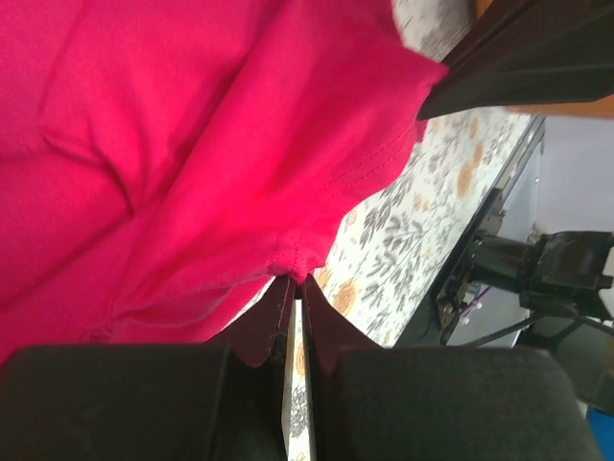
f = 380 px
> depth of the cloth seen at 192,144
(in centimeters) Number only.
15.1
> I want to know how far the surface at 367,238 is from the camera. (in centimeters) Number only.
29.0
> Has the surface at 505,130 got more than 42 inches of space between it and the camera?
no
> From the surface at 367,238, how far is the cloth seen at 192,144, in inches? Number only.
6.8
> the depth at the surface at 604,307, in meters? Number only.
0.354
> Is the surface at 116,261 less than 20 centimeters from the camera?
yes
